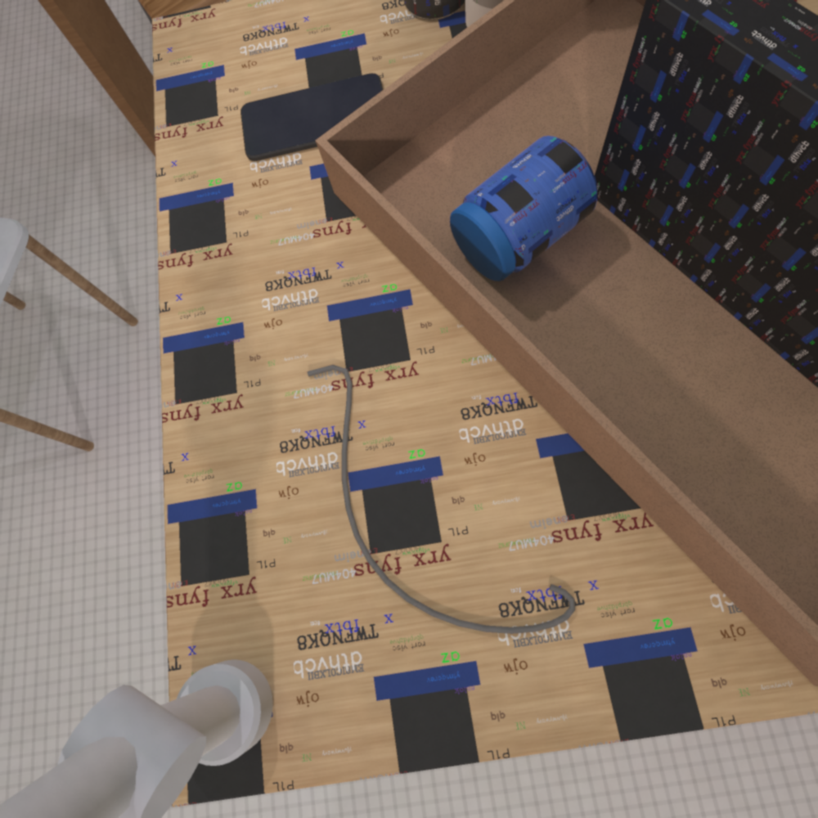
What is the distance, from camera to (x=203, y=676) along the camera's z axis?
0.439m

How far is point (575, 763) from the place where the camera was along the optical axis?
1.231 meters

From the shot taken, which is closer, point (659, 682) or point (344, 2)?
point (659, 682)

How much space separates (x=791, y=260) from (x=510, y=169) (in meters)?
0.227

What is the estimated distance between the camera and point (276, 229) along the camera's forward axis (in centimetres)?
59.3

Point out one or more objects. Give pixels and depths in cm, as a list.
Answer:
- phone [302,115]: 62.2 cm

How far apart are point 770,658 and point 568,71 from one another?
22.98 inches

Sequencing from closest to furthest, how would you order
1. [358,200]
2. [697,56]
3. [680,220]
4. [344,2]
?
[697,56], [680,220], [358,200], [344,2]

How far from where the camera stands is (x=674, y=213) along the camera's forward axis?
48.2cm

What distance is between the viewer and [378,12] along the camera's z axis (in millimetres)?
665

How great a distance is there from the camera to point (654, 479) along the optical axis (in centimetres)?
40.7

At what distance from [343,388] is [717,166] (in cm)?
34.6

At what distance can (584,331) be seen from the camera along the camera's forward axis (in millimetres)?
520

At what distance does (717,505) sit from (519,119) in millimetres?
426

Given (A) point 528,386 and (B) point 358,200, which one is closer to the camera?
(A) point 528,386

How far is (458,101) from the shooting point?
23.87 inches

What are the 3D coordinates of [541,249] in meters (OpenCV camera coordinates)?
(0.116, -0.141, 0.502)

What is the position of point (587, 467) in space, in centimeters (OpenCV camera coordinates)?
(15.3, 5.0, 48.7)
